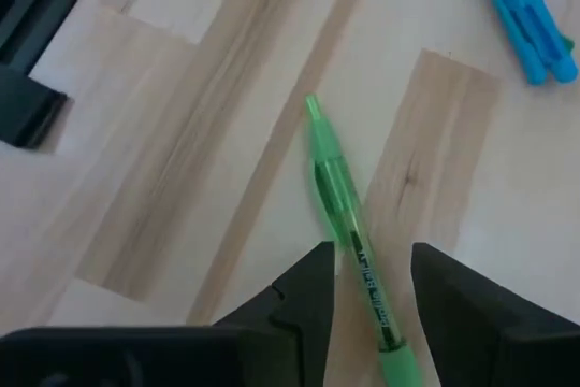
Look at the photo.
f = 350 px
**Quick one: lateral offset from the jaws to the green translucent pen @ column 346, row 232?**
0.4 inches left.

**What's the remaining forward stroke to the green translucent pen @ column 346, row 232?**
~0.8 inches.

